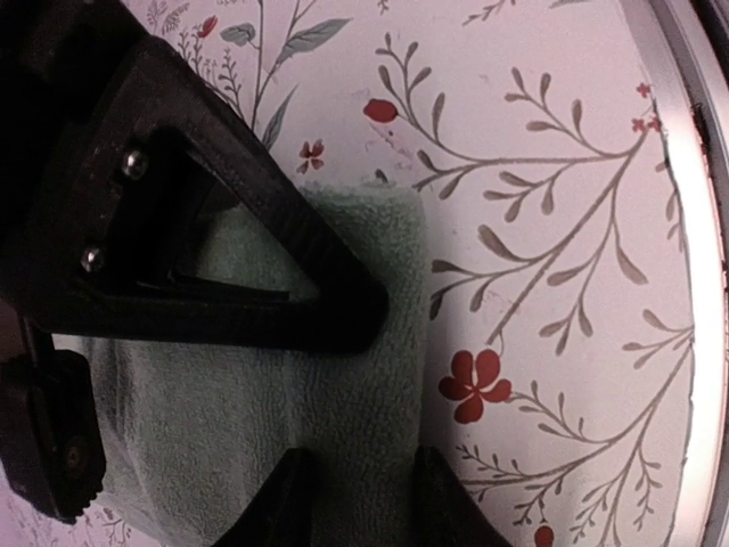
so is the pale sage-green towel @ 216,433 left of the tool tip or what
yep
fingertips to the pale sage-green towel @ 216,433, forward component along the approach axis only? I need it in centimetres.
1.5
